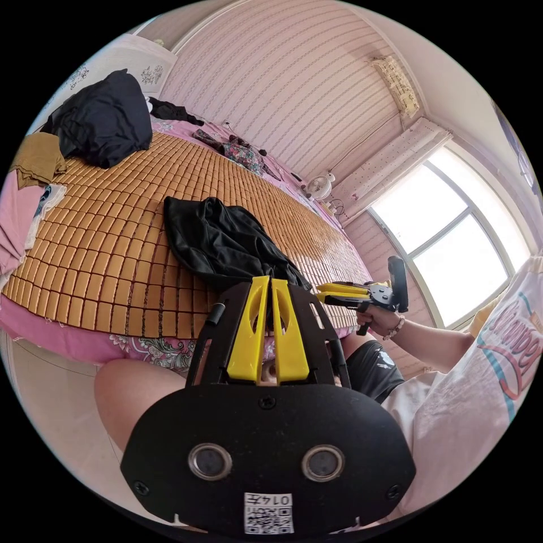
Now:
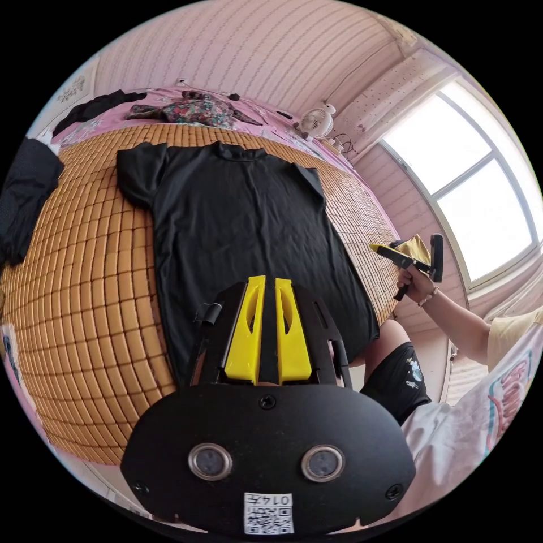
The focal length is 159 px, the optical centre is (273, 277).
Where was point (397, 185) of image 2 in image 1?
[378, 246]
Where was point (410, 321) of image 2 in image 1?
hidden
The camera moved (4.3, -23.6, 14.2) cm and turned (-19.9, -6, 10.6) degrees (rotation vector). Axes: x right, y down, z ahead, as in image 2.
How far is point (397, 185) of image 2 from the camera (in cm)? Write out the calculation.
Same point in image 1: (378, 246)
Lens distortion: too large to triangulate
Depth ≈ 128.5 cm
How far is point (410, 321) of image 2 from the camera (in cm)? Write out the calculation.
Same point in image 1: hidden, so can't triangulate
Depth ≈ 148.7 cm
